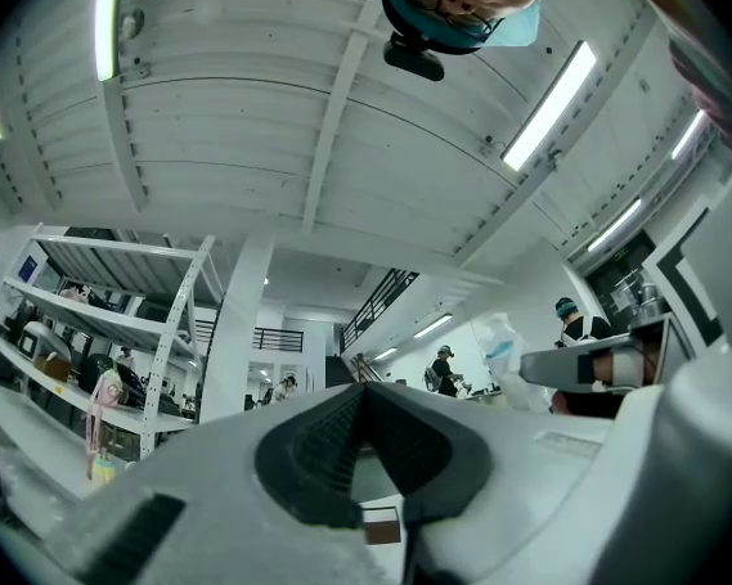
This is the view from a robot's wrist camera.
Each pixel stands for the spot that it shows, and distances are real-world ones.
d(the point at (x=416, y=333), the point at (x=458, y=165)):
363 cm.
the point at (x=416, y=333) camera depth:
443 cm.
dist the point at (x=268, y=190) to the point at (x=493, y=183):
226 cm.
farther from viewpoint the point at (x=360, y=310) vs the point at (x=266, y=251):
The point at (x=360, y=310).
the point at (x=458, y=165) z-depth:
152 cm.
est. distance the point at (x=341, y=370) to the point at (x=360, y=310):
198 cm.
depth at the point at (x=341, y=370):
568 cm.
lens-to-point at (x=268, y=190) distance:
158 cm.
